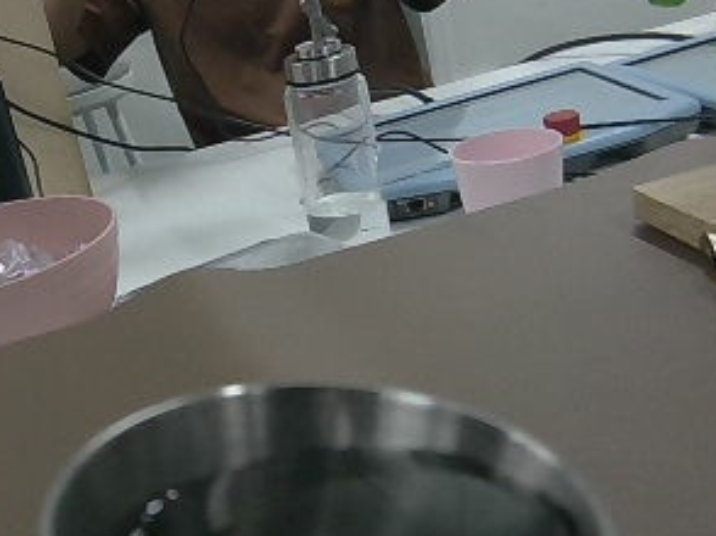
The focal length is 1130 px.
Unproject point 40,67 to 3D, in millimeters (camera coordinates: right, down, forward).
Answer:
(-315, -200, 1094)

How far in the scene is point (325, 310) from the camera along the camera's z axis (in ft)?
1.732

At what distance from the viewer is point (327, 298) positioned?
54.3 centimetres

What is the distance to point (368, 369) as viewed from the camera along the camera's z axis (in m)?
0.467

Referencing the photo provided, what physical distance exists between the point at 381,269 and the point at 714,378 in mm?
187

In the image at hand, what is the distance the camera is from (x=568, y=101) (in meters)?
1.047

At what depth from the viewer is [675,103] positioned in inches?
38.76

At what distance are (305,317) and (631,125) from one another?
50.4 centimetres

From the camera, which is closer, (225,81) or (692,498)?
(692,498)

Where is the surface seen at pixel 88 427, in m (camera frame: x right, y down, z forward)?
(-0.110, 0.066, 0.456)

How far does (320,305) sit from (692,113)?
1.756 feet

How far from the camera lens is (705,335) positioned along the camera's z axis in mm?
450

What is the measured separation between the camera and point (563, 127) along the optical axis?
3.059ft

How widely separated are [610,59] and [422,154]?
336mm

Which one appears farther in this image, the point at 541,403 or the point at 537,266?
the point at 537,266

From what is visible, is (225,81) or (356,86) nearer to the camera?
(356,86)

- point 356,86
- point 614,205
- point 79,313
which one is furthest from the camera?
point 356,86

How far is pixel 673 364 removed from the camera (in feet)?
1.424

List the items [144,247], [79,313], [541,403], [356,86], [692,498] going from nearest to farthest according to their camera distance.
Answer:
[692,498]
[541,403]
[79,313]
[356,86]
[144,247]

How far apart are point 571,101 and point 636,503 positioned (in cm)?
72.9

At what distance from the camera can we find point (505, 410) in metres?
0.420

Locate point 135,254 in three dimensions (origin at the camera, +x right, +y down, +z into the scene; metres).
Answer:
(-0.191, -0.011, 0.961)

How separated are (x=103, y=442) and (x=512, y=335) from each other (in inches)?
9.59
